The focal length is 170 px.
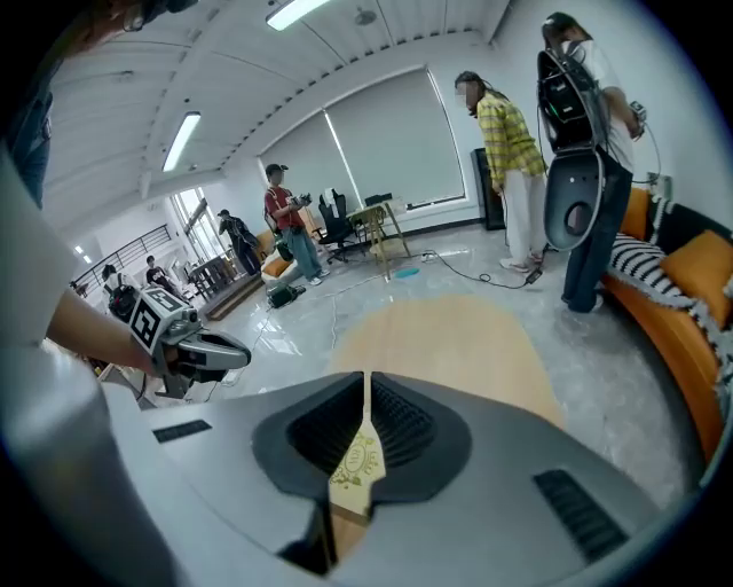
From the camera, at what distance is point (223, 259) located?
3.652 meters

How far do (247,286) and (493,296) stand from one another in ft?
13.521

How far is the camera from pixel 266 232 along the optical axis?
3564 millimetres

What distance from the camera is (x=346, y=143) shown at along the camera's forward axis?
2.446m

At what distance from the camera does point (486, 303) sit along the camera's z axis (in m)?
0.439

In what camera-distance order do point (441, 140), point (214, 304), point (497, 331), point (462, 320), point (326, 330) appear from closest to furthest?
point (497, 331) < point (462, 320) < point (326, 330) < point (441, 140) < point (214, 304)

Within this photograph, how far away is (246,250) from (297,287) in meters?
2.054

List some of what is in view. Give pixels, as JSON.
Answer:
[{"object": "orange sofa", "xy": [676, 315]}]

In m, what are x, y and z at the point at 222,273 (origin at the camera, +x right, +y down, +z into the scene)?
(-3.717, -0.390, 3.668)

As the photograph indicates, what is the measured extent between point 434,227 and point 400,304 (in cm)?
259.0

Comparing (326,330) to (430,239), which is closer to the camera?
(326,330)

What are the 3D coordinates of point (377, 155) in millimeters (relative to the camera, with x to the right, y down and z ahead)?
(159, -2217, 2460)

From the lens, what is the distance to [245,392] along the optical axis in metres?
1.023

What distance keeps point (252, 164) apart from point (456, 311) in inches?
175.41

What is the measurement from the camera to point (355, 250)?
318.7 cm

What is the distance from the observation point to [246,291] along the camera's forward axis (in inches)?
121.82

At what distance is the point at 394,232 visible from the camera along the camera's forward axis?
2.940m

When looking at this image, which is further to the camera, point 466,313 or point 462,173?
point 462,173
